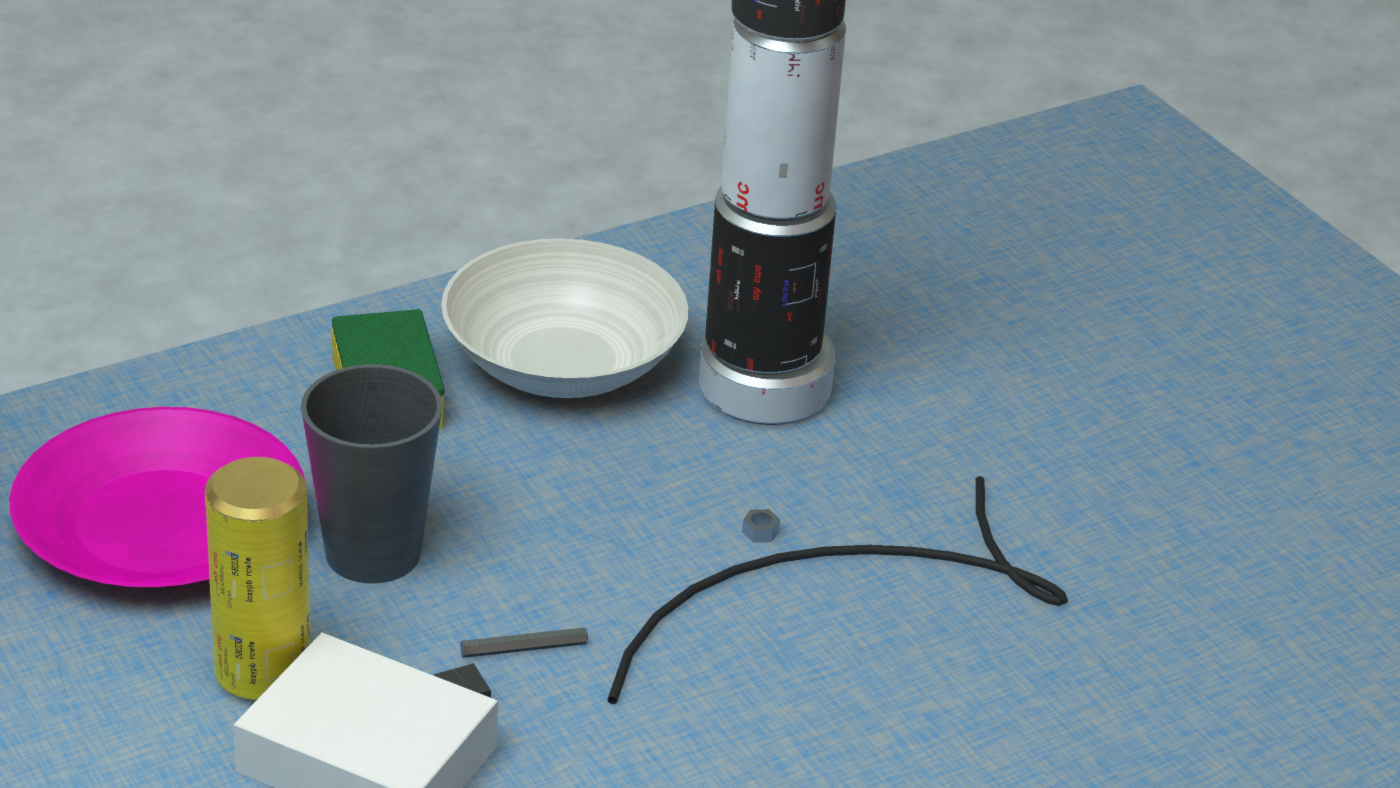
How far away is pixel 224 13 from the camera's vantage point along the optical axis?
368.2cm

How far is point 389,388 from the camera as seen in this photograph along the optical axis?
1.689 metres

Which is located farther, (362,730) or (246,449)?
(246,449)

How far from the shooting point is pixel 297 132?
3462 millimetres

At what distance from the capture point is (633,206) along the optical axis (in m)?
3.374

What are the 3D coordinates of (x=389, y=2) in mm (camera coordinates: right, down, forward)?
(-395, -498, 3730)

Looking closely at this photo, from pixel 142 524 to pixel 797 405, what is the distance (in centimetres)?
41.0

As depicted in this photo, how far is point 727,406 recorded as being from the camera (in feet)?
6.027

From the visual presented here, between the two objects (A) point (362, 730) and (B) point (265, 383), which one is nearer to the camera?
(A) point (362, 730)

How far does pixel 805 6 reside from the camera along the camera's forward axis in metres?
1.675

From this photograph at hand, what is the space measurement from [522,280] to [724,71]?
1762 mm

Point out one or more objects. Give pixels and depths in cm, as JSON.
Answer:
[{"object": "can", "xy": [781, 123], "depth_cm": 171.9}]

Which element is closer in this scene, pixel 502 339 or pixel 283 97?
pixel 502 339

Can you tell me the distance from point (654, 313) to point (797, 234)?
0.538 feet

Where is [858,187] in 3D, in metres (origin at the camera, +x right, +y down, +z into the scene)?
(0.112, -0.146, 2.076)

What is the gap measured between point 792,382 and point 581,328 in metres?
0.163

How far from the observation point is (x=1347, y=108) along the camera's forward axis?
143.88 inches

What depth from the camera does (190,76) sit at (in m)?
3.552
